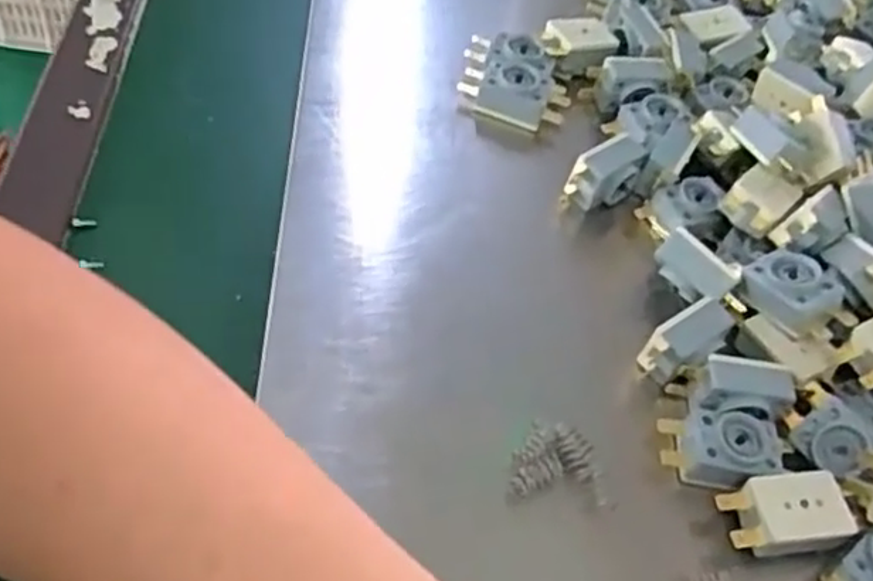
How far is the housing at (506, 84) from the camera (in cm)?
48.3
